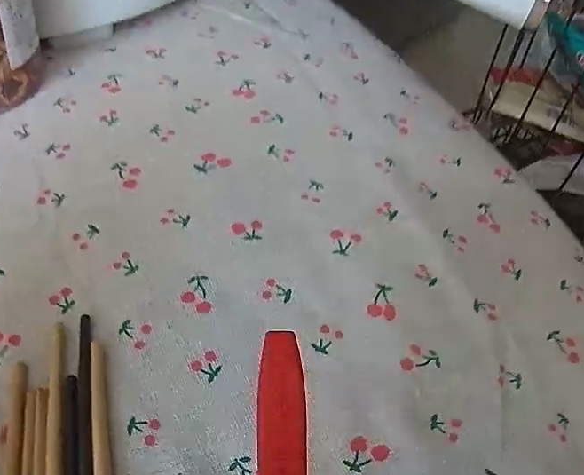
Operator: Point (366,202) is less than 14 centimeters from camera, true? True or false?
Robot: False
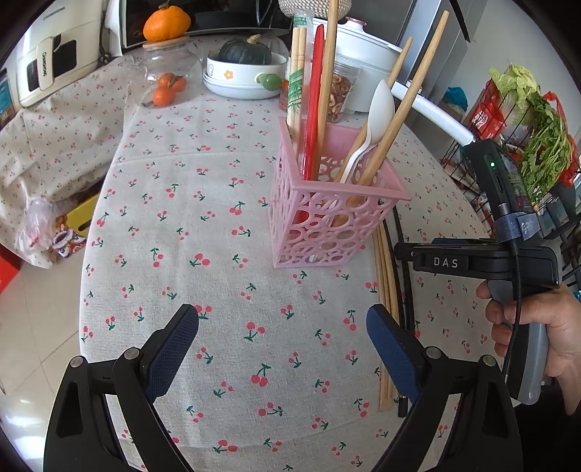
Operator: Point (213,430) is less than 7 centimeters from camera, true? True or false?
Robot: False
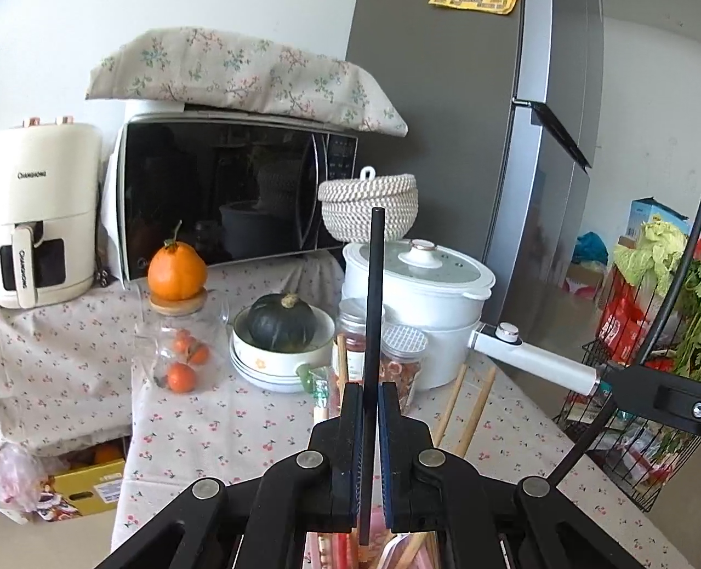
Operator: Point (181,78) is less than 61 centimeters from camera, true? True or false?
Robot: True
